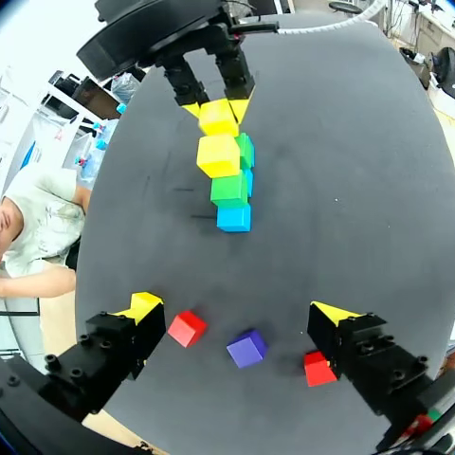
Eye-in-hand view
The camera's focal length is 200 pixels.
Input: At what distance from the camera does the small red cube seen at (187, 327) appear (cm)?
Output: 20.2 cm
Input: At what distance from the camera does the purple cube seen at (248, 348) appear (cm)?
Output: 17.7 cm
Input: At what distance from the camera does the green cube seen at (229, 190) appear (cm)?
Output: 18.1 cm
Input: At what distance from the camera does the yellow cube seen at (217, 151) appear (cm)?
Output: 16.0 cm
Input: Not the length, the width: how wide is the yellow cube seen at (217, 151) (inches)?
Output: 1.4 in
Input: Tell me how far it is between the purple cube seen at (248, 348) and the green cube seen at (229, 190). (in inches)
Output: 6.2 in
